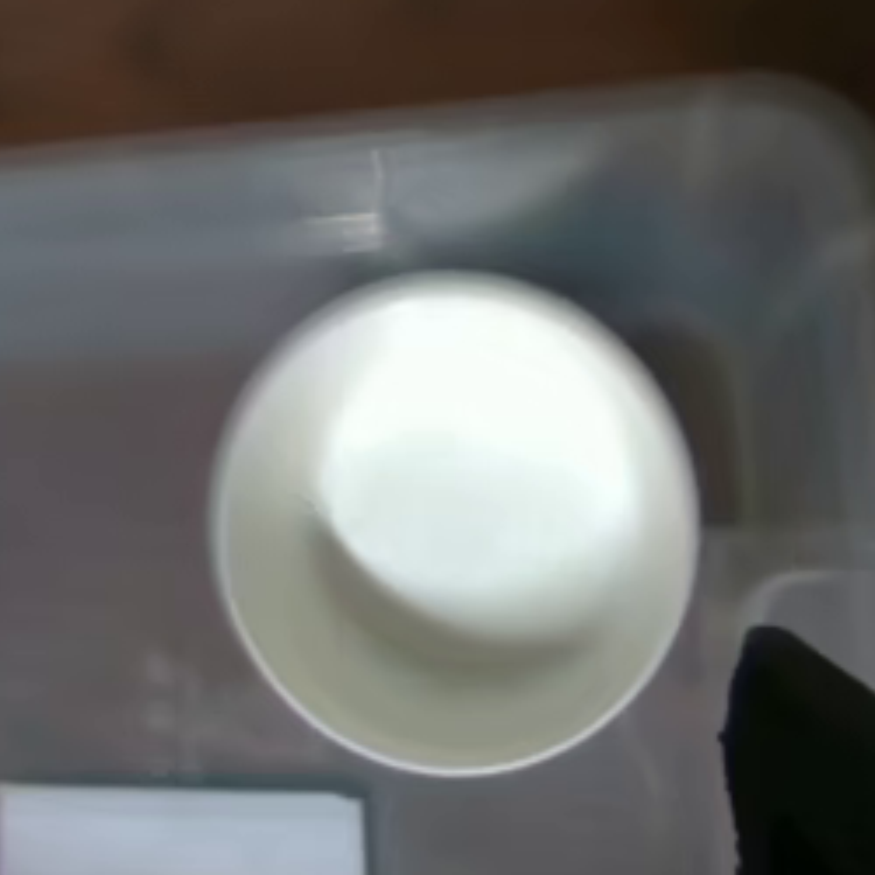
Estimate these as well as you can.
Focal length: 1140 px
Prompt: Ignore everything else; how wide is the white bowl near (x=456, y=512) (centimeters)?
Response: ~12.7 cm.

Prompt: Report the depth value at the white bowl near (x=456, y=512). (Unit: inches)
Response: ~12.6 in.

